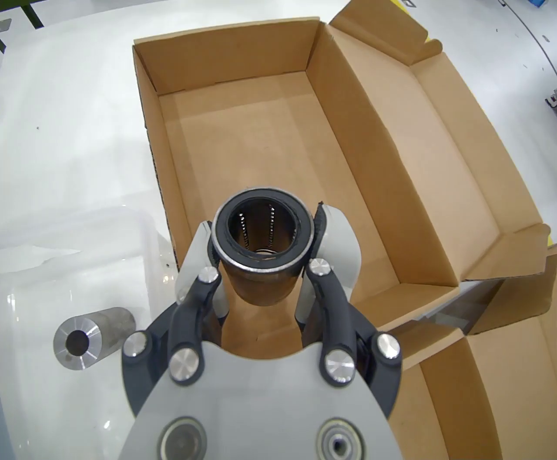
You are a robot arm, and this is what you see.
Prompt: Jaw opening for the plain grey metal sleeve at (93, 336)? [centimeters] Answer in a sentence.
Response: The real width of the plain grey metal sleeve at (93, 336) is roughly 3.7 centimeters.

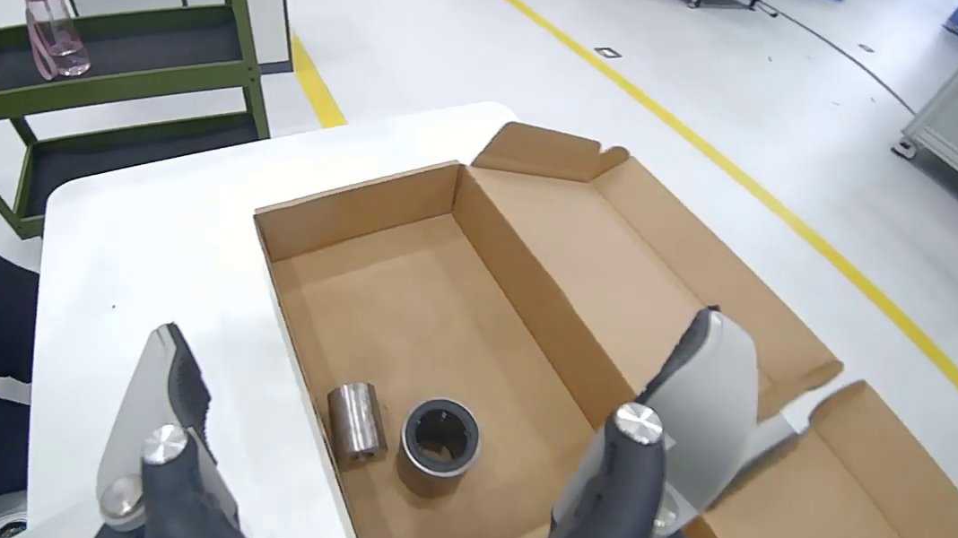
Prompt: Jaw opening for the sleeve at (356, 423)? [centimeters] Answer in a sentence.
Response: The real width of the sleeve at (356, 423) is roughly 3.7 centimeters.

